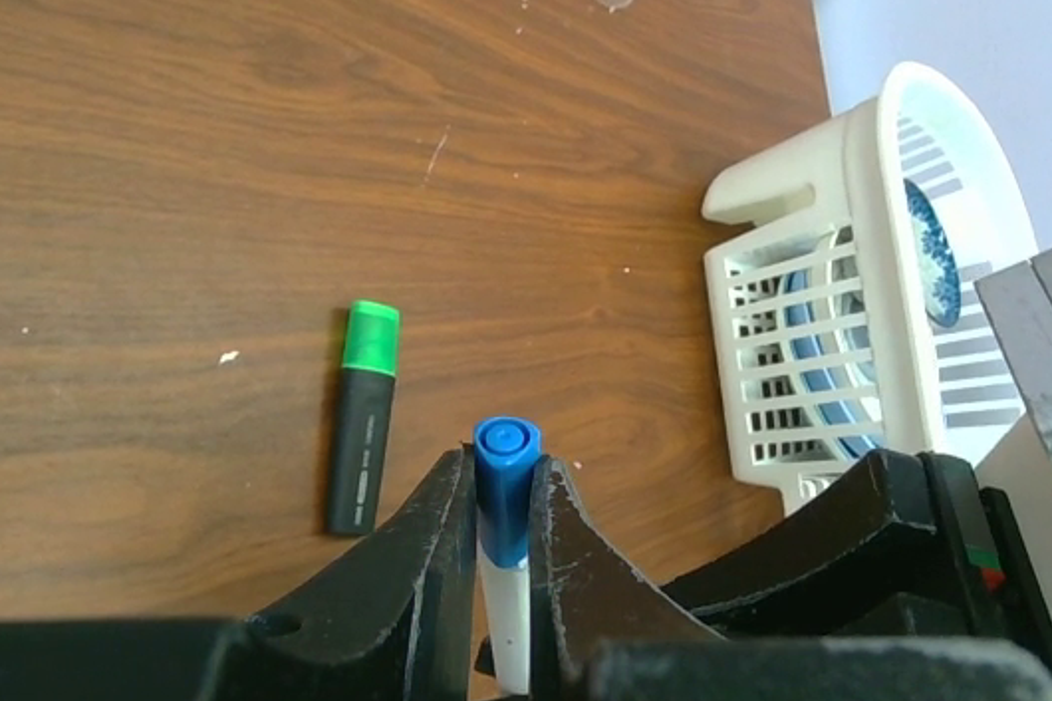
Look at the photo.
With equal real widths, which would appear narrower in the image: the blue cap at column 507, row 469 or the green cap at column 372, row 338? the green cap
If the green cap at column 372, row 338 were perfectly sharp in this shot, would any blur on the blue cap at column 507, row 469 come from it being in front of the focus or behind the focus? in front of the focus
